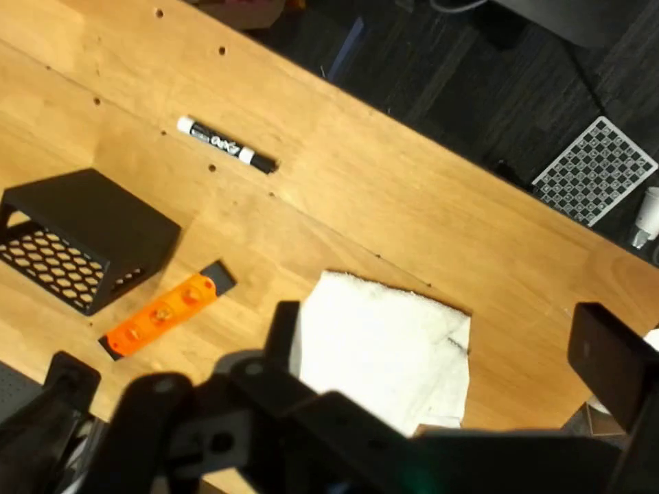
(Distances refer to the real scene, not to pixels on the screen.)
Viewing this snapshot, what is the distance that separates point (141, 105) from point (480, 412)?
554 millimetres

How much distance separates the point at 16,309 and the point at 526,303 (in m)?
0.70

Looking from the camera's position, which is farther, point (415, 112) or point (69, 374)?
point (415, 112)

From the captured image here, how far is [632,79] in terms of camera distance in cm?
126.8

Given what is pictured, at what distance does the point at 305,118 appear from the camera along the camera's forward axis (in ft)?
1.83

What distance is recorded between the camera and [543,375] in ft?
1.94

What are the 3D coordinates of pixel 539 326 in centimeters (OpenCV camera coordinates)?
(24.1, 9.2, 57.2)

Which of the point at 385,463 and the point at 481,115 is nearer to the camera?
the point at 385,463

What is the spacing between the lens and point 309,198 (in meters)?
0.59

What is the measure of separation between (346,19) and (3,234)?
116.9 centimetres

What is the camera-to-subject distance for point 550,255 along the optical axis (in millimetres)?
544

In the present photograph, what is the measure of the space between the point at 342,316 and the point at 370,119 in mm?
236

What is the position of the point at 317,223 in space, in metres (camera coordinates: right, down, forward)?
(-0.014, -0.028, 0.595)

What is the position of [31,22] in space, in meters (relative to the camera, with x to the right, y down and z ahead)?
(-0.345, -0.260, 0.595)

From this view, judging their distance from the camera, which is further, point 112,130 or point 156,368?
point 156,368

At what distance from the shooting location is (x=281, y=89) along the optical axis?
1.814ft

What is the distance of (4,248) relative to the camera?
544 millimetres

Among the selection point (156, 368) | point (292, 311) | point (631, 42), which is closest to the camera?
point (292, 311)

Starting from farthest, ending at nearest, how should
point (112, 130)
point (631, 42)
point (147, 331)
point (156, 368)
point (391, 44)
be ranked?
point (391, 44) > point (631, 42) > point (156, 368) > point (147, 331) > point (112, 130)

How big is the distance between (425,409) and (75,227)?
0.45m

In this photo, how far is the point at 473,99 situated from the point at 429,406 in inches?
41.38

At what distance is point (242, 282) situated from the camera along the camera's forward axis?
64.4 centimetres

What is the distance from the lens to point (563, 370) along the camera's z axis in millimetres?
583
